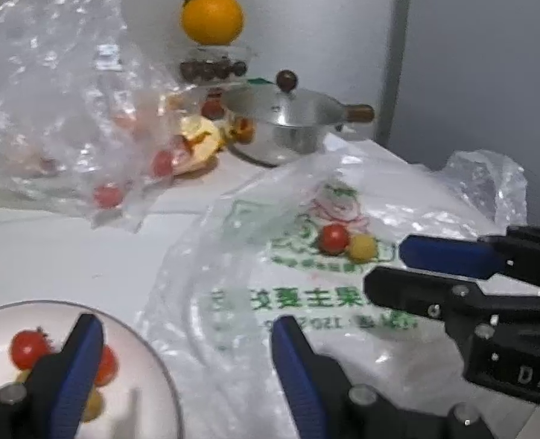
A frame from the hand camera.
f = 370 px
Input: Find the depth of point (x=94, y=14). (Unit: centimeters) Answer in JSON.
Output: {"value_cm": 29.2}
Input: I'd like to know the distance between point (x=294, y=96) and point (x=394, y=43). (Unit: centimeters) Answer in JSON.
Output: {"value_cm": 61.0}
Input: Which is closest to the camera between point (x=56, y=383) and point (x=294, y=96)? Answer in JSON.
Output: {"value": "point (x=56, y=383)"}
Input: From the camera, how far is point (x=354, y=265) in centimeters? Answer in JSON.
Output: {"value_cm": 32.6}
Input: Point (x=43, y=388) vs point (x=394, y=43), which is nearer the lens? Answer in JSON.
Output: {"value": "point (x=43, y=388)"}
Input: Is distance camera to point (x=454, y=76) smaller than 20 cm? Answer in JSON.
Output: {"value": false}
